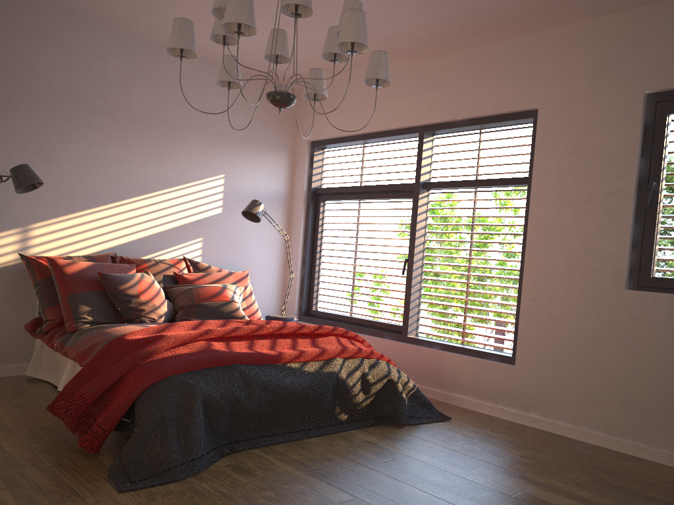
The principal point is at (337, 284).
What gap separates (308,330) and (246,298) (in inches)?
51.1

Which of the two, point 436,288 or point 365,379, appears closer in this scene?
point 365,379

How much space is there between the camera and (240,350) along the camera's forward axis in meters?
3.55

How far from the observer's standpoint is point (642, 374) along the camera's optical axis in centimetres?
374

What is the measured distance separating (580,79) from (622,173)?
0.76 metres

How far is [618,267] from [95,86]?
4.29 m

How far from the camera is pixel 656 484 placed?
3259 millimetres

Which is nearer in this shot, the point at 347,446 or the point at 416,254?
the point at 347,446

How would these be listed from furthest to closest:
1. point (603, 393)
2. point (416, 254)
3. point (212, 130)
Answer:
point (212, 130) > point (416, 254) > point (603, 393)

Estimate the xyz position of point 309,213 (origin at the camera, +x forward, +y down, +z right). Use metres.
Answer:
(6.26, -0.76, -0.30)

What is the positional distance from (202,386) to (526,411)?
8.10ft

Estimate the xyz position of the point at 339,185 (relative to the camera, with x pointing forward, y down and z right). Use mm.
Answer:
(6103, -1042, 24)

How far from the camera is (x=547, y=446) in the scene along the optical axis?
3.82 meters

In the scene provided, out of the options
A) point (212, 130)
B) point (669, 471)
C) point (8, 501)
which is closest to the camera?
point (8, 501)

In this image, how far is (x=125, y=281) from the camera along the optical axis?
440 cm

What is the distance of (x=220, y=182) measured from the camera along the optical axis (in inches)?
226

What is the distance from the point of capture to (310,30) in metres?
4.63

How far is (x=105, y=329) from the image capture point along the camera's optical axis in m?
4.02

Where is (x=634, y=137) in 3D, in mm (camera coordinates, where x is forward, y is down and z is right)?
(3816, -966, 1946)

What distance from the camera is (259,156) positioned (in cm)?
604

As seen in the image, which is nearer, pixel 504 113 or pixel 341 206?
pixel 504 113

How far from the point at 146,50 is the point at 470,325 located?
3.70m

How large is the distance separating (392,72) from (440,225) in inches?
59.3
